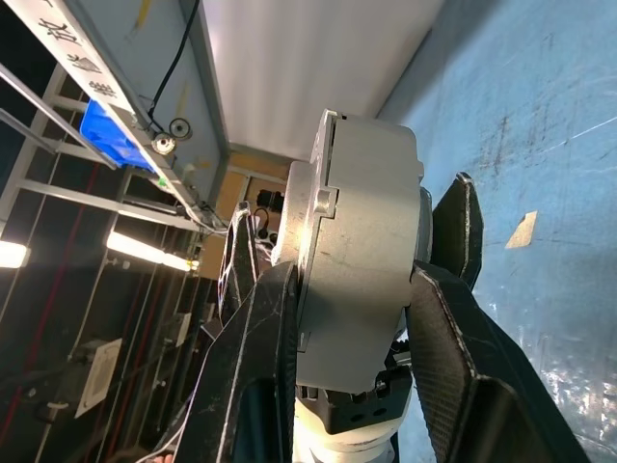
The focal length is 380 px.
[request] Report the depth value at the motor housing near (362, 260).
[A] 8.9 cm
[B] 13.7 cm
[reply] [A]
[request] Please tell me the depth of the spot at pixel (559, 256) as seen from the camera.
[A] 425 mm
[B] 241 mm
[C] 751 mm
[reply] [B]
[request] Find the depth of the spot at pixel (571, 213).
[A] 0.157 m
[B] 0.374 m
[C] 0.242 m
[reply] [C]
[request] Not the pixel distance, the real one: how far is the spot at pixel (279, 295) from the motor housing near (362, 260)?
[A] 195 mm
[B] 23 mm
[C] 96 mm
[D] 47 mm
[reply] [B]
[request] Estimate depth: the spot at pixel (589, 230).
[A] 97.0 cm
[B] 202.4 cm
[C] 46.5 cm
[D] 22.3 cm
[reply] [D]
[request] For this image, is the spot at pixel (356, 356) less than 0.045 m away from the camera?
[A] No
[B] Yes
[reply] [A]
